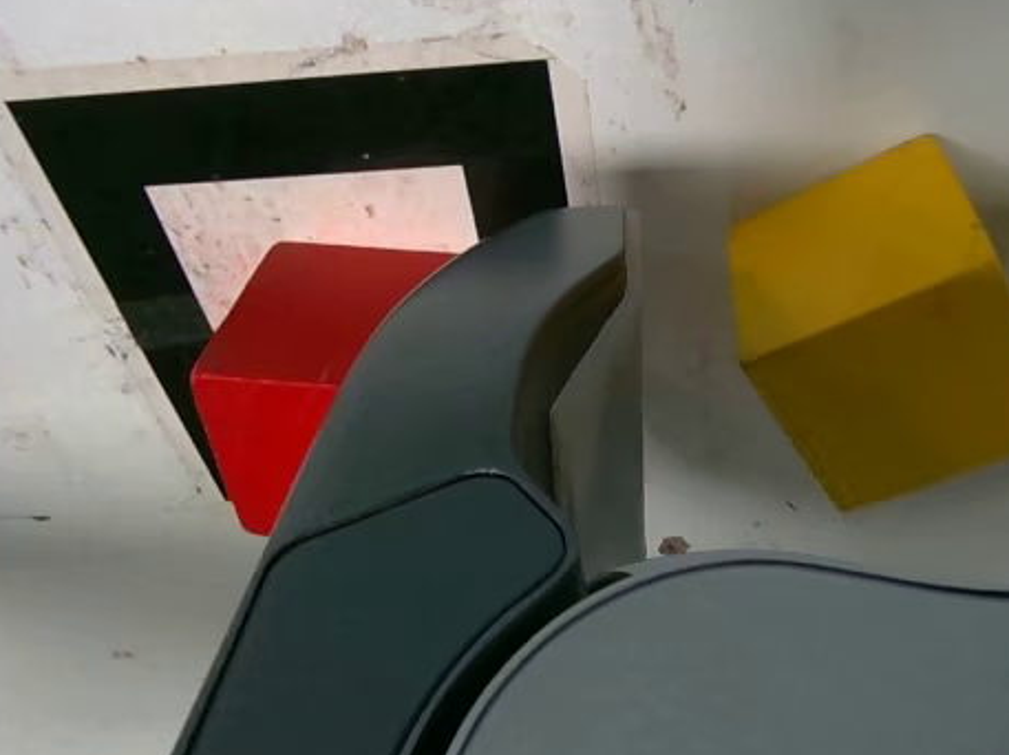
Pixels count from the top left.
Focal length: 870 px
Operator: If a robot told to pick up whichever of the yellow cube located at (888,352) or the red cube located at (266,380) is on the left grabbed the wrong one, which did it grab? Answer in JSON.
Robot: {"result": "the yellow cube"}
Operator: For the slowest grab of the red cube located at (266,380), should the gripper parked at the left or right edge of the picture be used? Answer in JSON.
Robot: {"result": "right"}
